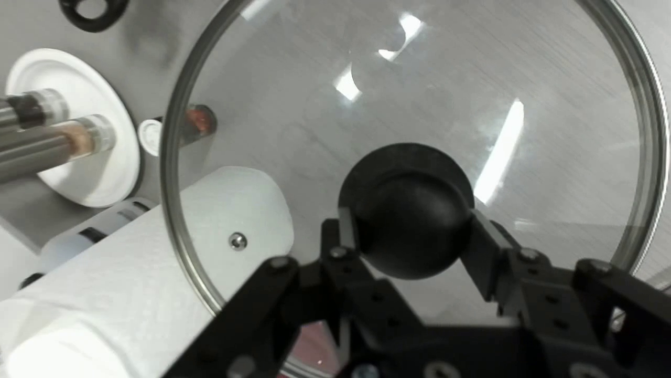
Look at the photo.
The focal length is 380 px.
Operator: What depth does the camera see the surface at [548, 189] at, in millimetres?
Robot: Approximately 397 millimetres.
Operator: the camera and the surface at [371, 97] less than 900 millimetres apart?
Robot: Yes.
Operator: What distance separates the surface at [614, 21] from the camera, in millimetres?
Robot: Approximately 171 millimetres.
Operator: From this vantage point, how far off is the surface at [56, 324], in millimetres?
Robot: Approximately 254 millimetres.
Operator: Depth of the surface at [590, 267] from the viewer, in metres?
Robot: Approximately 0.118 metres.
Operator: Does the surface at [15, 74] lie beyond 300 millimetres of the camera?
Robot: Yes.
